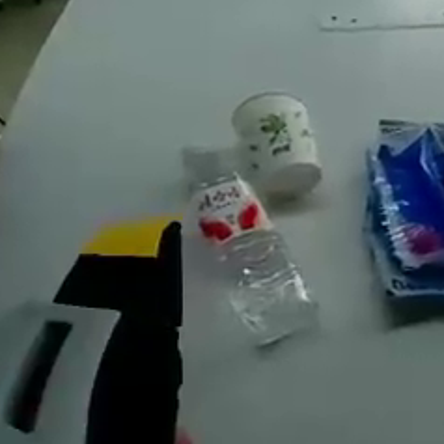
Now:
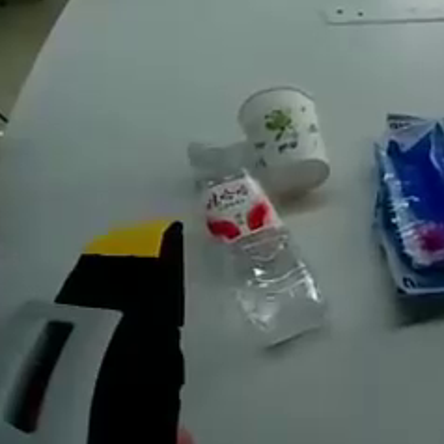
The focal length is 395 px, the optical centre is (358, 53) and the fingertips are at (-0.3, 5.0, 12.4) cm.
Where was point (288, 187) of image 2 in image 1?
[280, 190]
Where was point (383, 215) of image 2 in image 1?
[373, 218]
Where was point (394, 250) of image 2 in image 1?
[384, 253]
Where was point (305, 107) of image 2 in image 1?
[299, 112]
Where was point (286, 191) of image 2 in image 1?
[278, 193]
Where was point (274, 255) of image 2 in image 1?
[264, 256]
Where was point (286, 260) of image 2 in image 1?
[276, 261]
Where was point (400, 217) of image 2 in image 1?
[390, 220]
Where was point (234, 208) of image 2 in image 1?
[226, 209]
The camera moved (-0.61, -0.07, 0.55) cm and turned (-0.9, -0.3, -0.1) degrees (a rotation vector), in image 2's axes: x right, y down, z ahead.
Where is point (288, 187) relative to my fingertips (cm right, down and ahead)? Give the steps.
In image 1: (280, 190)
Lens distortion: too large to triangulate
Estimated depth ≈ 31.7 cm
Right of the camera ≈ -6.0 cm
Down from the camera ≈ 11.4 cm
From the fingertips = (right, down, depth) − fingertips = (-6.0, 11.4, 31.7) − (-0.3, 5.0, 12.4) = (-5.7, 6.4, 19.3) cm
Between the fingers? no
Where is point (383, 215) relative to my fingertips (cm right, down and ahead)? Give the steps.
In image 1: (373, 218)
Lens distortion: too large to triangulate
Estimated depth ≈ 30.8 cm
Right of the camera ≈ 2.0 cm
Down from the camera ≈ 13.5 cm
From the fingertips = (right, down, depth) − fingertips = (2.0, 13.5, 30.8) − (-0.3, 5.0, 12.4) = (2.3, 8.5, 18.4) cm
Between the fingers? no
